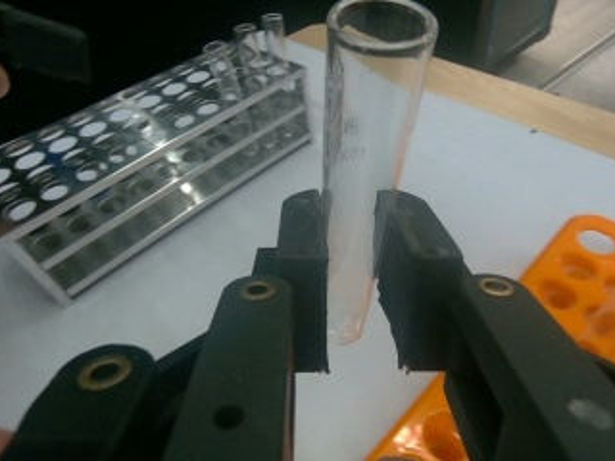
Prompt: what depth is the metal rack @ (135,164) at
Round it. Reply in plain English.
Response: The metal rack @ (135,164) has a depth from the camera of 28 centimeters.

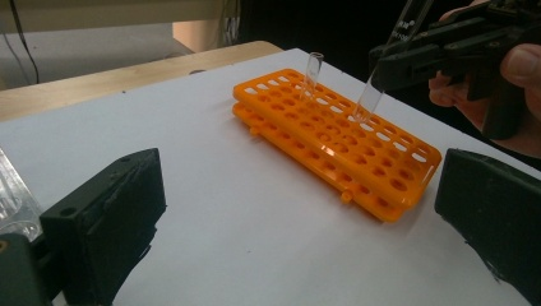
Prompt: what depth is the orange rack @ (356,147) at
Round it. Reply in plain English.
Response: The orange rack @ (356,147) has a depth from the camera of 30 centimeters.

